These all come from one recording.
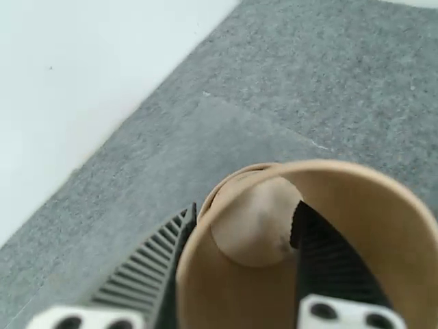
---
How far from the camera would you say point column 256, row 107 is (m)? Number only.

0.433

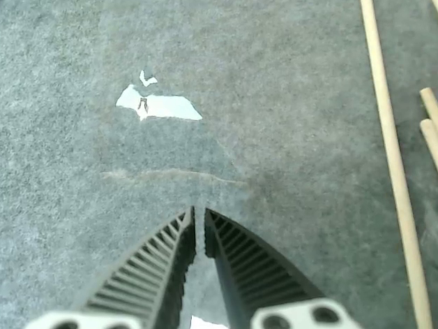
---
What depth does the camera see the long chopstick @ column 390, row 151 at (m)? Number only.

0.153

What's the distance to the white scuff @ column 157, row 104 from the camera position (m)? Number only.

0.197

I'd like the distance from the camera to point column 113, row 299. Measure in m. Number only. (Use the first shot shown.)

0.081

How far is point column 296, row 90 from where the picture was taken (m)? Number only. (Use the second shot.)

0.174

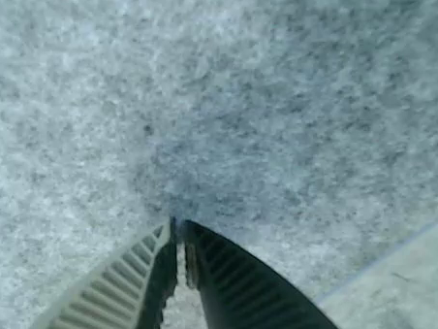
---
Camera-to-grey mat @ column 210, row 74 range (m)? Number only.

0.093

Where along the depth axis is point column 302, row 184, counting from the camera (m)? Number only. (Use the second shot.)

0.160

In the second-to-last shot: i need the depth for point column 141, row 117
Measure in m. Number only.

0.198

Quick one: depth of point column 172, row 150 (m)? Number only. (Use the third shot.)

0.103

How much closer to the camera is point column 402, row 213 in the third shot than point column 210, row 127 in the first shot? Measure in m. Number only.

0.312

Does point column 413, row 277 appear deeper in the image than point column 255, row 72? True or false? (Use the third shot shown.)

True

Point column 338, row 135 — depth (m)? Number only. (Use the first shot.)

0.378

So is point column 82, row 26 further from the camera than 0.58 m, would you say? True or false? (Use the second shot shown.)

False

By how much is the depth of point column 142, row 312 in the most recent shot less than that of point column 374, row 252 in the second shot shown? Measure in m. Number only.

0.058

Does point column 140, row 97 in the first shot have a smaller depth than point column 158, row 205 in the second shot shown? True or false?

False

